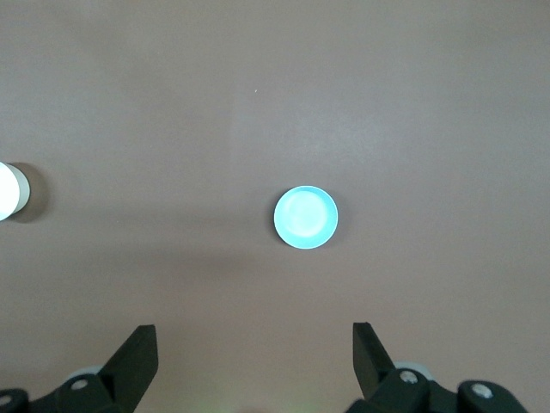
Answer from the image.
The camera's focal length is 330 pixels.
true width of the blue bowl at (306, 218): 0.124 meters
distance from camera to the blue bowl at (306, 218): 0.664 meters
